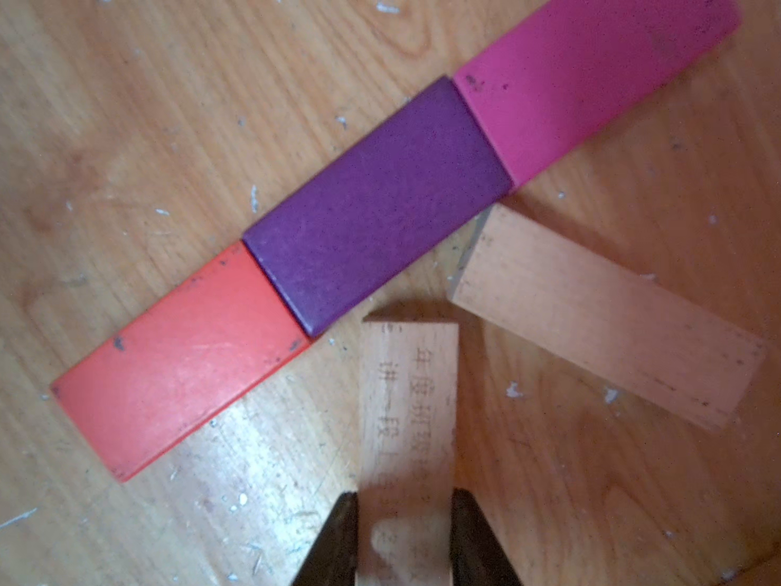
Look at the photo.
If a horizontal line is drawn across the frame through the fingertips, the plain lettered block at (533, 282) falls above it.
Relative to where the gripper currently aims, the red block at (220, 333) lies 46 millimeters to the left and 44 millimeters up.
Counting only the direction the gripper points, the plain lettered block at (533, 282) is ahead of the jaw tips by 17 millimeters.
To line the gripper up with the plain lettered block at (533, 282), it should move 30 millimeters to the right and 55 millimeters up.
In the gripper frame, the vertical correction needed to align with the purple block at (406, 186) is 75 millimeters up.
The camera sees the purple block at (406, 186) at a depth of 83 millimeters.
